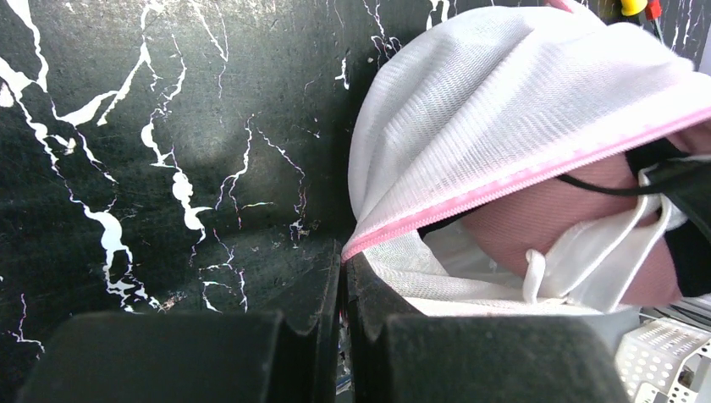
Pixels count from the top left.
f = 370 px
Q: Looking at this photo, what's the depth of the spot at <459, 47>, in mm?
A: 166 mm
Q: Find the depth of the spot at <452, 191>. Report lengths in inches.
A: 4.8 in
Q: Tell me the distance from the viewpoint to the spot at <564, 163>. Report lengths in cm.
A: 11.6 cm
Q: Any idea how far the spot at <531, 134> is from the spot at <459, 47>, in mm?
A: 64 mm
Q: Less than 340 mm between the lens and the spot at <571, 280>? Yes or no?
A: yes
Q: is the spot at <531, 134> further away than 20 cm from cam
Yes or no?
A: no
